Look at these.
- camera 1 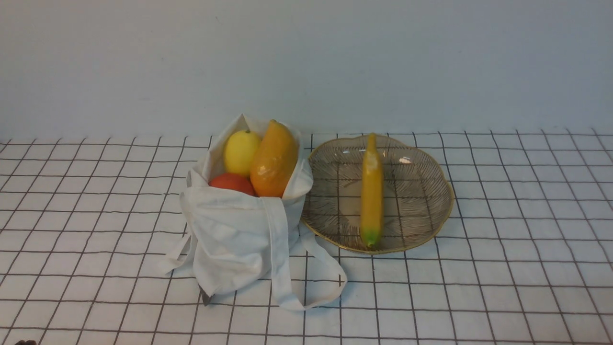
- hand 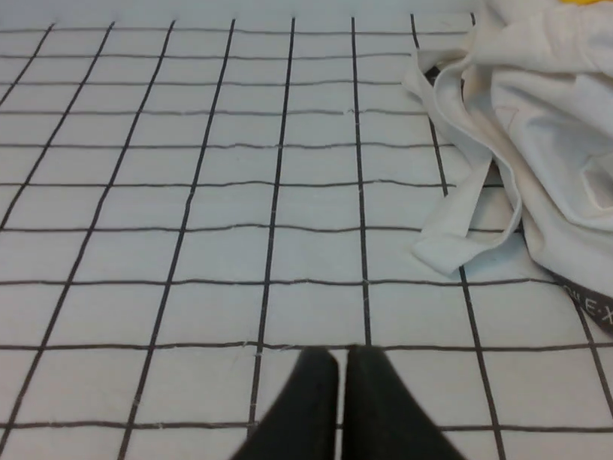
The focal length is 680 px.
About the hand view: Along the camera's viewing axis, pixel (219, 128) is 16 inches out.
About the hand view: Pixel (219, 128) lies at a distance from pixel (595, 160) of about 9 inches.
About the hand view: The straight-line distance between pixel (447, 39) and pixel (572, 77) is 9 inches.
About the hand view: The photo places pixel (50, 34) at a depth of 20 inches.
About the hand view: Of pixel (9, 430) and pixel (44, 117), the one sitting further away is pixel (44, 117).
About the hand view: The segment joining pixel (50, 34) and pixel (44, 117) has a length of 5 inches.
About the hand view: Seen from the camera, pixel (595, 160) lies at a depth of 12 inches.
